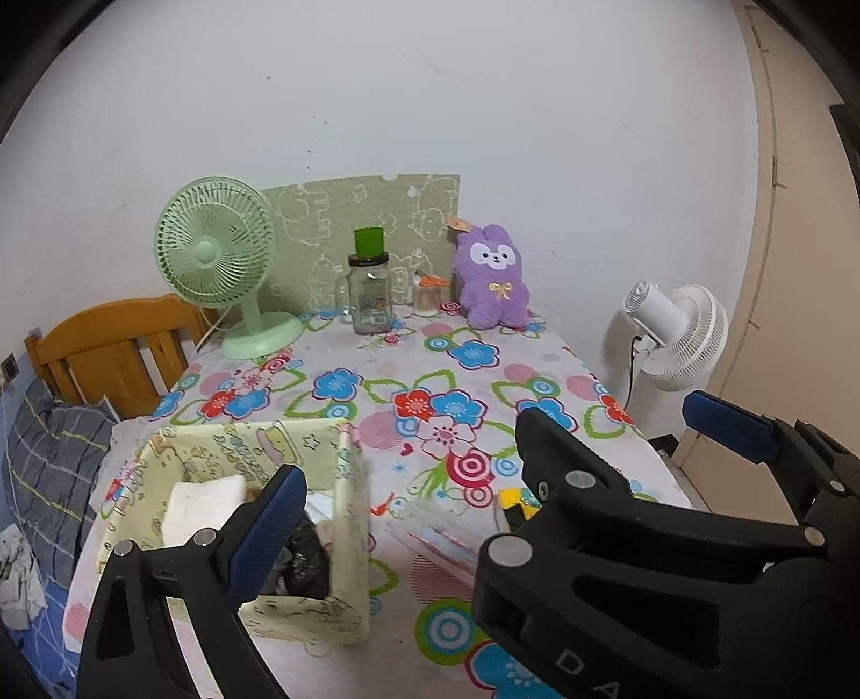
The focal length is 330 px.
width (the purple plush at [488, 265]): 11.8 cm.
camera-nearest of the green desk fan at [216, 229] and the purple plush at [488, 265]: The green desk fan.
